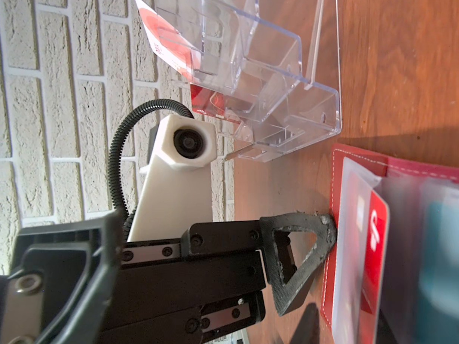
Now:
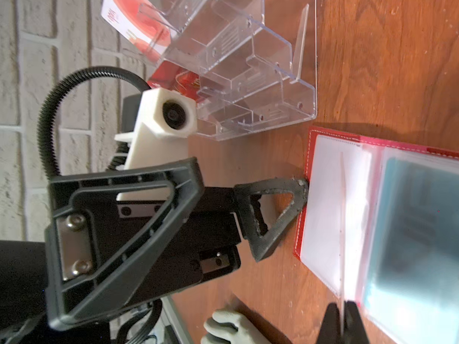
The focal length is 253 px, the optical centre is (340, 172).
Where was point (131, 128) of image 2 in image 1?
[149, 160]
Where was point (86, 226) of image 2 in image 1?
[40, 290]
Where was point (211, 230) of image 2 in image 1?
[225, 275]
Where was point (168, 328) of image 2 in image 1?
[239, 342]
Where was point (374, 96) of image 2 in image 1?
[413, 89]
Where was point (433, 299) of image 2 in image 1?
out of view
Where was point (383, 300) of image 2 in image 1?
out of view
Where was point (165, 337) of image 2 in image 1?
out of view
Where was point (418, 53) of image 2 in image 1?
out of view
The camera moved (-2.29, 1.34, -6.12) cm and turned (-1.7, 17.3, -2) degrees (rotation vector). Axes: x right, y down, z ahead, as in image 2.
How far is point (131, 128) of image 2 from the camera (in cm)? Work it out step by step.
Same point in image 1: (149, 160)
Lens distortion: small
Corrected for the turn = (149, 160) rotated by (1.7, -17.3, 2) degrees = (-13, 136)
Shift in x = -13 - 131 = -144 px
Pixels from centre = -13 - 340 = -353 px
Depth = (focal length × move right - pixels from centre × move ahead) / shift = (253 × (-2.29) - (-353) × (-6.12)) / (-144) = (-579.37 - 2160.36) / (-144) = -2739.73 / (-144) = 19.0 cm
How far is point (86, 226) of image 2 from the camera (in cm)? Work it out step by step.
Same point in image 1: (40, 290)
Lens distortion: small, but non-square pixels can throw off triangulation
Depth by eye ≈ 12.4 cm
